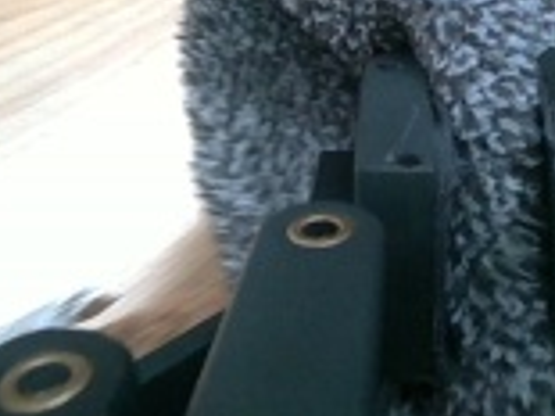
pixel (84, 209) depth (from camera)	0.203 metres
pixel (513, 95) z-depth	0.095 metres
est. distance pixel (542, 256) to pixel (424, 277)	0.016 metres
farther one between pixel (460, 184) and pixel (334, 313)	pixel (460, 184)
